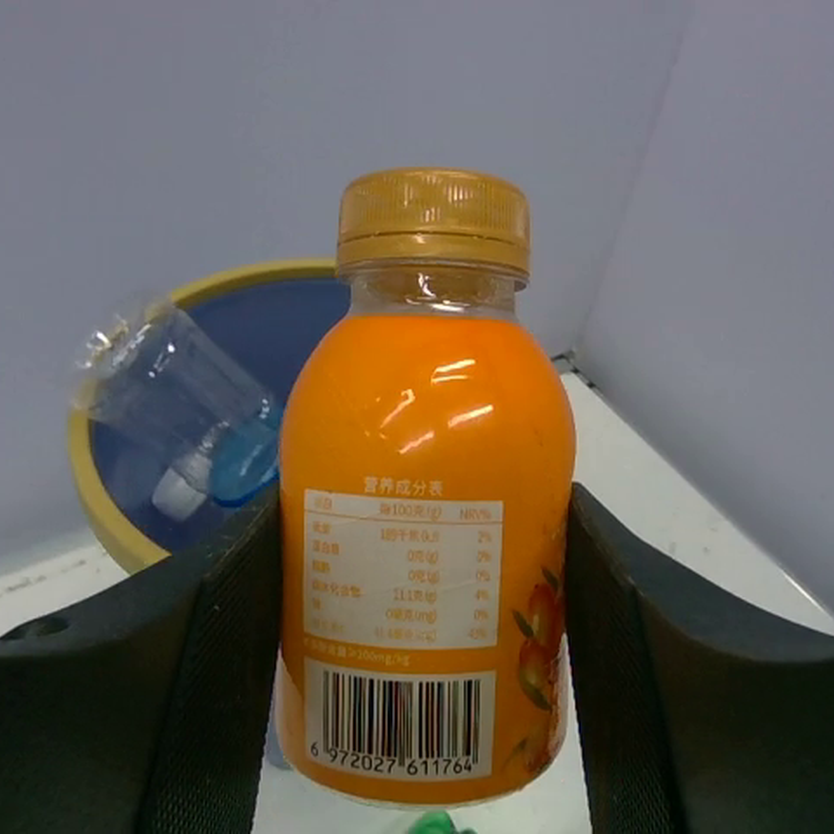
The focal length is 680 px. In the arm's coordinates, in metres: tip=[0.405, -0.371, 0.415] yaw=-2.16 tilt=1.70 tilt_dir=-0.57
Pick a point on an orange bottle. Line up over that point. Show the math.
Orange bottle: at (428, 435)
Going straight down, the gripper lands at: (423, 534)
Error right in the picture ≈ -0.003 m
Error up in the picture ≈ -0.010 m, ignoring height (the point only appears above the landing spot because of the viewpoint)
Picture right, in the arm's axes = (cos(yaw), sin(yaw)) = (cos(-2.16), sin(-2.16)) = (-0.556, -0.831)
Picture up, in the arm's axes = (-sin(yaw), cos(yaw)) = (0.831, -0.556)
Move = error right * picture right + error up * picture up = -0.003 * (-0.556, -0.831) + (-0.010) * (0.831, -0.556) = (-0.007, 0.008) m
Goal = tip + move = (0.405, -0.371) + (-0.007, 0.008) = (0.398, -0.363) m
Distance to move = sqrt((-0.007)^2 + 0.008^2) = 0.011 m
Lined up before moving (within 0.02 m)? 0.011 < 0.02, so yes
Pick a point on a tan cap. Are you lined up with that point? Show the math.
Tan cap: at (405, 212)
Going straight down, the gripper lands at: (423, 534)
Error right in the picture ≈ -0.010 m
Error up in the picture ≈ 0.024 m
Picture right, in the arm's axes = (cos(yaw), sin(yaw)) = (cos(-2.16), sin(-2.16)) = (-0.556, -0.831)
Picture up, in the arm's axes = (-sin(yaw), cos(yaw)) = (0.831, -0.556)
Move = error right * picture right + error up * picture up = -0.010 * (-0.556, -0.831) + 0.024 * (0.831, -0.556) = (0.026, -0.005) m
Goal = tip + move = (0.405, -0.371) + (0.026, -0.005) = (0.431, -0.376) m
Distance to move = sqrt(0.026^2 + (-0.005)^2) = 0.026 m
Lined up (within 0.02 m)? 0.026 >= 0.02, so no
